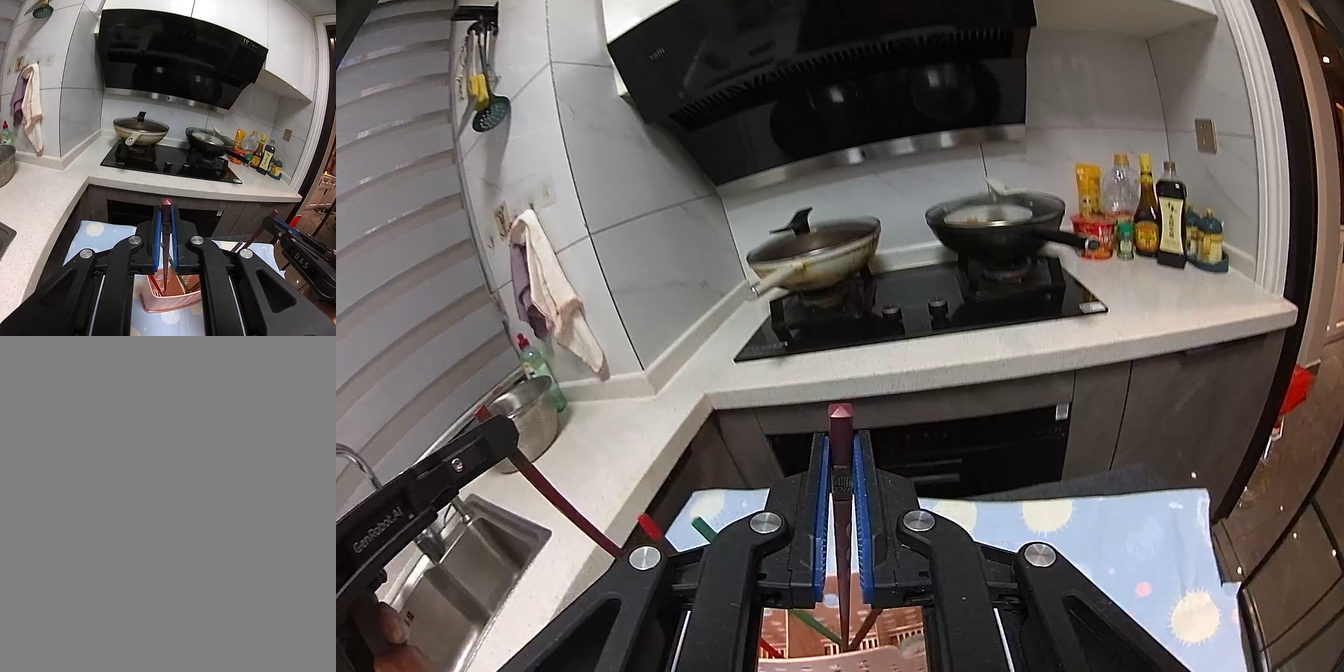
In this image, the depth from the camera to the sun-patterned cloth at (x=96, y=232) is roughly 431 mm.
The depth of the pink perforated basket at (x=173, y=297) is 201 mm.
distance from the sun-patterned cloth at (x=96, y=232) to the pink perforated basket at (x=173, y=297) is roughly 328 mm
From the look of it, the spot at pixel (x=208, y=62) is 691 mm from the camera.
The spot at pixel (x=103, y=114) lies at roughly 1069 mm from the camera.
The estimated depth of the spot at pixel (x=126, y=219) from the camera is 762 mm.
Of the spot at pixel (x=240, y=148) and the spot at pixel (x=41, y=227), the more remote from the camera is the spot at pixel (x=240, y=148).
